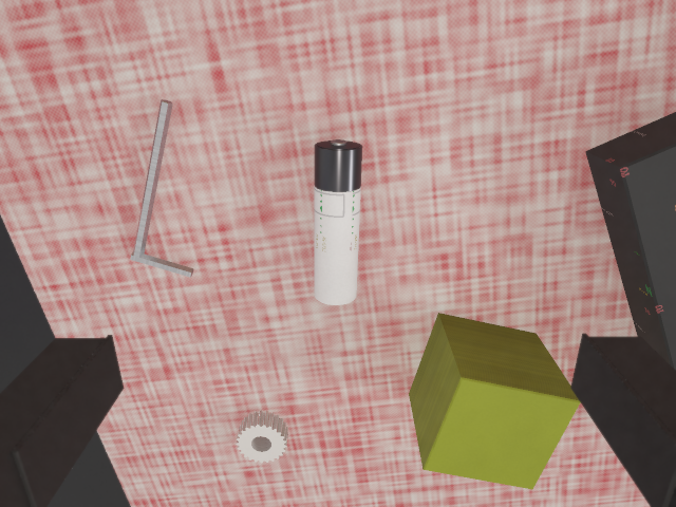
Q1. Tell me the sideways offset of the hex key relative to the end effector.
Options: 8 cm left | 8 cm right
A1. 8 cm left

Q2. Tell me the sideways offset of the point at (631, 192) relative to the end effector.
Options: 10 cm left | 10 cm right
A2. 10 cm right

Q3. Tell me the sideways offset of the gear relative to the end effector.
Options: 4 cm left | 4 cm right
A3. 4 cm left

